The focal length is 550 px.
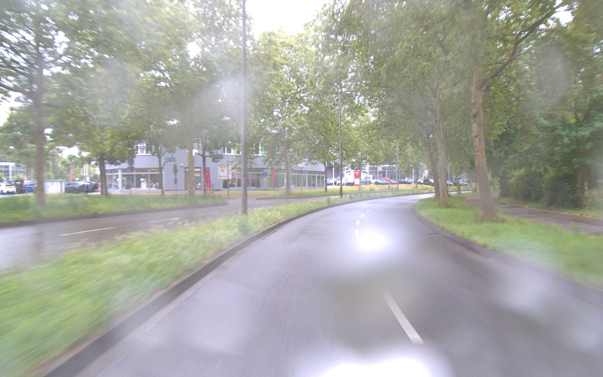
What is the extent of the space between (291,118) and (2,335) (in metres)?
56.4

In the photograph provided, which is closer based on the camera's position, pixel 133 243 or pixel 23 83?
pixel 133 243

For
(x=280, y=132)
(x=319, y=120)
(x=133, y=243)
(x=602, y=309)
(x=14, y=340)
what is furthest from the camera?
(x=280, y=132)

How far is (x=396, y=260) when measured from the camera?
11.9 meters

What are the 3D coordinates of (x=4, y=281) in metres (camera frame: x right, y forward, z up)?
(-3.50, 6.53, -1.04)

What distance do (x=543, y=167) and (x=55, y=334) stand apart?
3868cm

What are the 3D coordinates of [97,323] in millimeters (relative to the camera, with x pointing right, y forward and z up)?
(-1887, 5120, -1191)

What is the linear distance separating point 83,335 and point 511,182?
4845 centimetres

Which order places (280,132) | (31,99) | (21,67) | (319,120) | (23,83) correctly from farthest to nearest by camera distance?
(280,132) > (319,120) > (31,99) > (23,83) > (21,67)

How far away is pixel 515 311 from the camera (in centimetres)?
716

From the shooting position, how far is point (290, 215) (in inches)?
998

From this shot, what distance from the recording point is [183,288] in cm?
796

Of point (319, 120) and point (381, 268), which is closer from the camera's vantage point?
point (381, 268)

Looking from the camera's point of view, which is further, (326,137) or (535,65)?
(326,137)

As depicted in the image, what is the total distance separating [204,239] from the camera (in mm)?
11974

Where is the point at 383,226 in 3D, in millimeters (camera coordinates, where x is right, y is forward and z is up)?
(3401, 22697, -1503)

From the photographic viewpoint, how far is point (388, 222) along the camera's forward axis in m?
25.3

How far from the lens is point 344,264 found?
11188mm

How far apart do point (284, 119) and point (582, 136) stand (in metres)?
35.3

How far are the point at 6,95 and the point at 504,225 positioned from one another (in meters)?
22.8

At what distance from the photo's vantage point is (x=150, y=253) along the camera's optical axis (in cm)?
893

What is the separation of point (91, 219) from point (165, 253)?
51.4 ft

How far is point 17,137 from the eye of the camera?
169 ft
